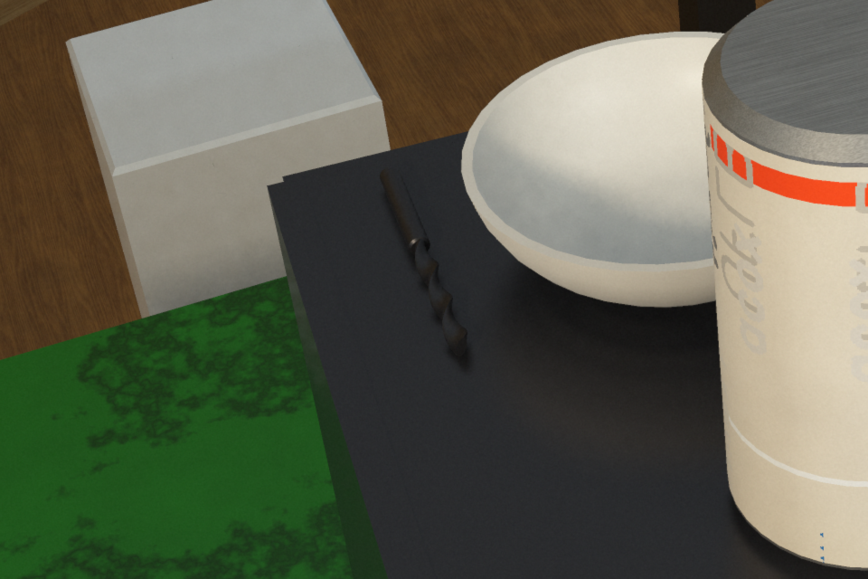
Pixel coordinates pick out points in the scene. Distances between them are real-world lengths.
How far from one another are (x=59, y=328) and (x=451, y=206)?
6.380 feet

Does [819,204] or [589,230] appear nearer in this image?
[819,204]

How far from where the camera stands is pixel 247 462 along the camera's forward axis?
1.027m

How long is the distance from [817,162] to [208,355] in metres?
0.692

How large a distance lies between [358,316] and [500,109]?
71mm

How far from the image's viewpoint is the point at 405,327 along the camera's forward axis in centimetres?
59.4

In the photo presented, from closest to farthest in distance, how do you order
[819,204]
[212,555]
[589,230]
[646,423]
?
[819,204], [646,423], [589,230], [212,555]

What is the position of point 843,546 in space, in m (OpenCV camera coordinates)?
(0.093, 0.058, 0.495)

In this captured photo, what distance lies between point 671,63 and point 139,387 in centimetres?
51.0

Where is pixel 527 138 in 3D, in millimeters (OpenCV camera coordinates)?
(27, -43, 623)

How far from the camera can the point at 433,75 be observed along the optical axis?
2.846 metres

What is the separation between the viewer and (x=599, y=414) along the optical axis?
55.7 centimetres

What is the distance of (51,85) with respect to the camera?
2.951m

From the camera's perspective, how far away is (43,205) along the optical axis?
8.955 ft

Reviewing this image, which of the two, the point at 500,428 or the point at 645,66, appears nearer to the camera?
the point at 500,428

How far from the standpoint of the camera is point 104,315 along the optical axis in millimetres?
2537

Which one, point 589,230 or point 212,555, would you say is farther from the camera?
point 212,555

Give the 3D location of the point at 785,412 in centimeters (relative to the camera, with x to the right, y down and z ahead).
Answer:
(7.7, 2.7, 47.8)

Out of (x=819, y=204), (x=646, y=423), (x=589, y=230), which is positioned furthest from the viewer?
(x=589, y=230)

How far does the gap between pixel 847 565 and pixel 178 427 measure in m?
0.597

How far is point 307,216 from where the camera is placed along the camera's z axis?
640 mm

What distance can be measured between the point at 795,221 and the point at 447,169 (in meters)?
0.220

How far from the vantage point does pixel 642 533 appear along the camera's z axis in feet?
1.712
